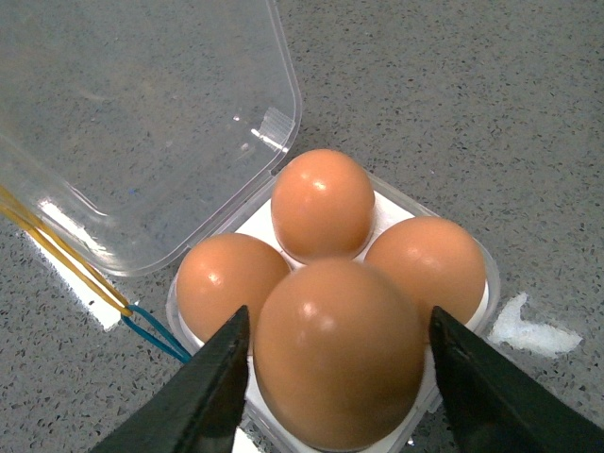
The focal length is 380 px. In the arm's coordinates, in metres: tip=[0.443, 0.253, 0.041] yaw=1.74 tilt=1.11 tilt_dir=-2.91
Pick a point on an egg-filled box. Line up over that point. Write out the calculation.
Egg-filled box: at (394, 207)
Going straight down, the gripper lands at: (332, 315)
Gap right in the image ~ 0.024 m
Gap up in the image ~ 0.050 m
Image right, in the arm's axes = (cos(yaw), sin(yaw)) = (cos(1.74), sin(1.74)) = (-0.168, 0.986)
Image up, in the arm's axes = (-sin(yaw), cos(yaw)) = (-0.986, -0.168)
Move = gap right * image right + gap up * image up = 0.024 * (-0.168, 0.986) + 0.050 * (-0.986, -0.168) = (-0.053, 0.015) m
Goal = tip + move = (0.443, 0.253) + (-0.053, 0.015) = (0.390, 0.268) m
Distance to move = sqrt((-0.053)**2 + 0.015**2) = 0.055 m
Lined up before the move (within 0.02 m)? 0.055 >= 0.02, so no
